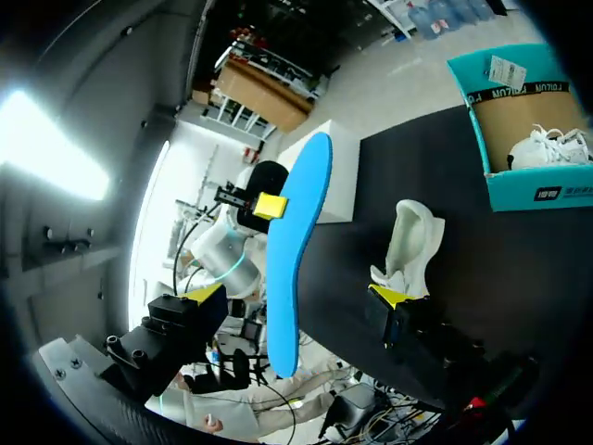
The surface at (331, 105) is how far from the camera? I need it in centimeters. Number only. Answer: 254.4
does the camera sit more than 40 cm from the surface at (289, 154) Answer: Yes
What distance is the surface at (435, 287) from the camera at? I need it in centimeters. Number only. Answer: 31.1
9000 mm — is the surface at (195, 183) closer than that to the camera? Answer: Yes
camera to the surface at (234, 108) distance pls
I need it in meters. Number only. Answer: 4.165
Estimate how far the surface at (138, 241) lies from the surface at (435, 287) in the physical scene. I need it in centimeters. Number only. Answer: 519.7
